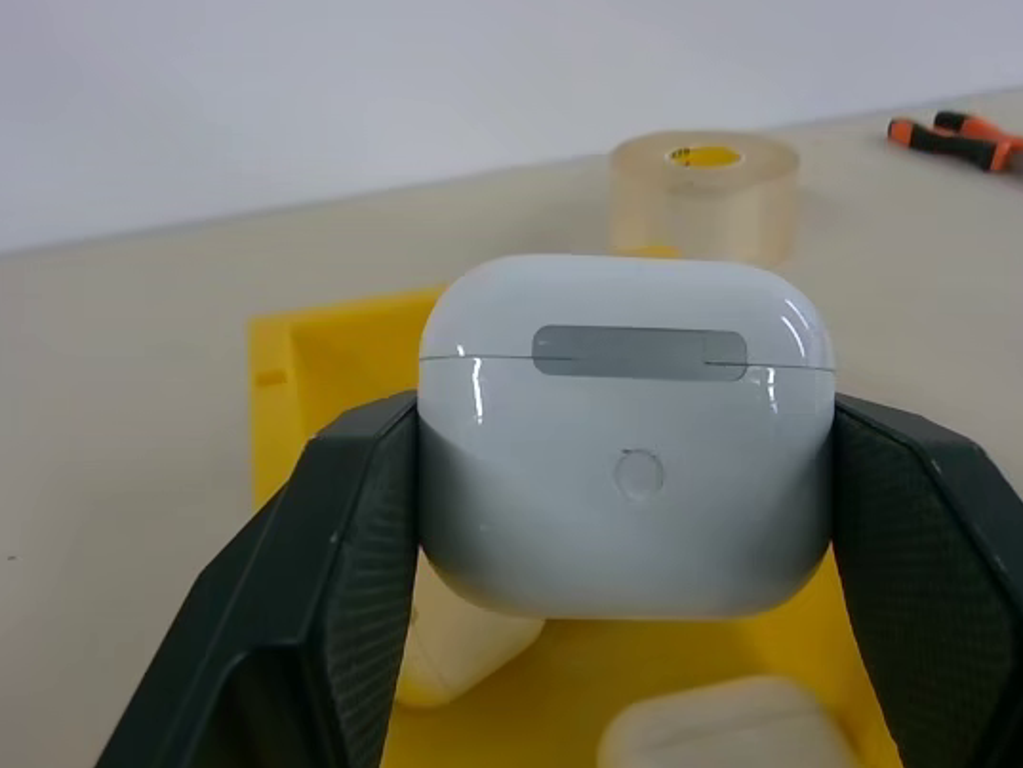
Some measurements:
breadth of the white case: 0.05 metres
